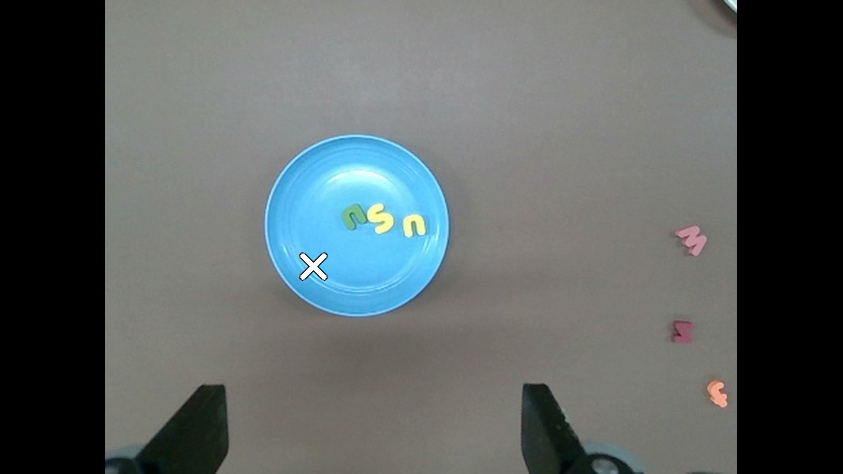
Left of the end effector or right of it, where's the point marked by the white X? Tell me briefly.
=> My answer: left.
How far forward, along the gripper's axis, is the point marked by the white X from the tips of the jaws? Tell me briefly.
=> About 39.2 cm, forward only.
